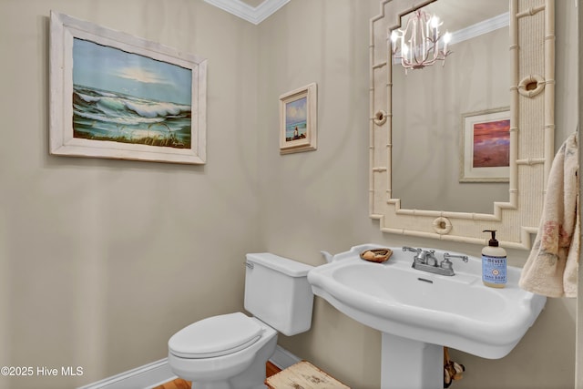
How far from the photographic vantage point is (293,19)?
188 cm

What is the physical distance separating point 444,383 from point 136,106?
6.65 feet

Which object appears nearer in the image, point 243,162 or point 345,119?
point 345,119

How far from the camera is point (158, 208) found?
5.75 ft

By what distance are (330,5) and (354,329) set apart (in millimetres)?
1812

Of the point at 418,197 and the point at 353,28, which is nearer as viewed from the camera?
the point at 418,197

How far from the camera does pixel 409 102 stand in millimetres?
1324

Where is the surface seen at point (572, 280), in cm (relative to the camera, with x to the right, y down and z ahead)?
(53, 16, 53)

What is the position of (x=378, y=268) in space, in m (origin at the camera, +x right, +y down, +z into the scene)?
(0.38, 0.32, 1.23)

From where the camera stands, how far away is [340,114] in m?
1.59

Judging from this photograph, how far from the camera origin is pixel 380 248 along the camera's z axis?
136 cm

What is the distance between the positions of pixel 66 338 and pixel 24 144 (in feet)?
3.29

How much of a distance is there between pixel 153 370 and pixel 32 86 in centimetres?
168

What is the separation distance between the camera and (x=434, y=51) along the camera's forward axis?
1241 millimetres

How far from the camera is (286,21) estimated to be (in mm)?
1934

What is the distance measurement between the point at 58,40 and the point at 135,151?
2.04 feet

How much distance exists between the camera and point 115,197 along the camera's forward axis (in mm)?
1611

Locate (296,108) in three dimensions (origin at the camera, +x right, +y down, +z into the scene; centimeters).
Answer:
(3, -56, 184)

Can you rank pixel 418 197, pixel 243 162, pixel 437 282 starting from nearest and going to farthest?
1. pixel 437 282
2. pixel 418 197
3. pixel 243 162

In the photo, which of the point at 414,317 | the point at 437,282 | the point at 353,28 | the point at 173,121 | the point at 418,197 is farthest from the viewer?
the point at 173,121

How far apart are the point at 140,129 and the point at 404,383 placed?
70.4 inches

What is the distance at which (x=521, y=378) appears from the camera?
99cm

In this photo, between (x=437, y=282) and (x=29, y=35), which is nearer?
(x=437, y=282)
